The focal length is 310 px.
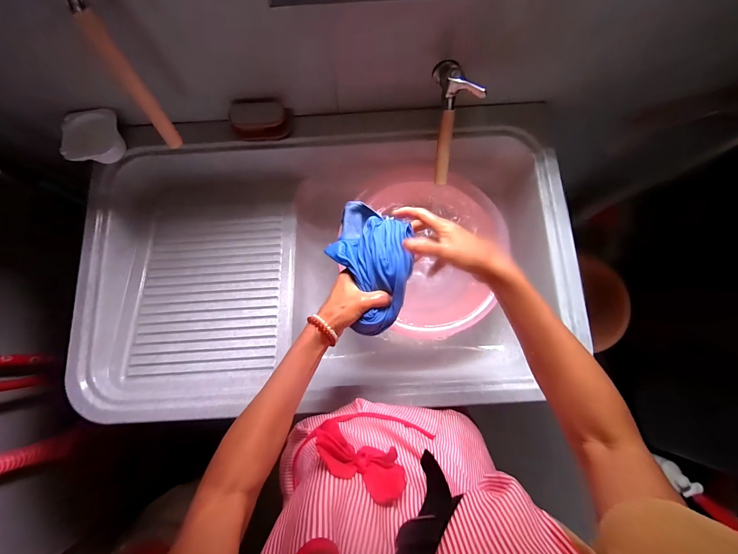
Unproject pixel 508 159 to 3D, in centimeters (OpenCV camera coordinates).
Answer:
(29.6, -24.9, 66.2)

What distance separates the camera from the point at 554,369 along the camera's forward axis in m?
0.335

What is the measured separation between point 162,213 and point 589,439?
795mm

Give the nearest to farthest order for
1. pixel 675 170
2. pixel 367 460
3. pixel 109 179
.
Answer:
pixel 367 460 → pixel 109 179 → pixel 675 170

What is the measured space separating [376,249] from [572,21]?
0.997 m

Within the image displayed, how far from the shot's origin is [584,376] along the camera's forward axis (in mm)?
314

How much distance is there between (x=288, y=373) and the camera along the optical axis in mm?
360

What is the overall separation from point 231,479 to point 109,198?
1.841 feet

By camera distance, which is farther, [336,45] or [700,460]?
[700,460]

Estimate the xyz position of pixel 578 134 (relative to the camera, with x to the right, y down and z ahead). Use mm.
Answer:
(640, -434, 954)

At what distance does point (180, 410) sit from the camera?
504 millimetres

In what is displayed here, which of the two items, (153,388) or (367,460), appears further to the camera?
(153,388)

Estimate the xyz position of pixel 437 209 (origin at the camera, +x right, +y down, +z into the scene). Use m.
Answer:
(0.144, -0.142, 0.656)

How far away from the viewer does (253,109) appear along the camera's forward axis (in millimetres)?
576

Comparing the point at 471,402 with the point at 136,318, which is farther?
the point at 136,318

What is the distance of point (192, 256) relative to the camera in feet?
2.069

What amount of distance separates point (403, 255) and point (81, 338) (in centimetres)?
55.3

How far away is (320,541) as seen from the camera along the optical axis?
192 millimetres

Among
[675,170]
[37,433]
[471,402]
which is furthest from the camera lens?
[675,170]

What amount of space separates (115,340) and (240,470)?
1.365ft

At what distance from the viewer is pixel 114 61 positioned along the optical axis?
15.33 inches

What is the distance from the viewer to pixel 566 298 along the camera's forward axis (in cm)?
54.5

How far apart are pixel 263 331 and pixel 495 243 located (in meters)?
0.512
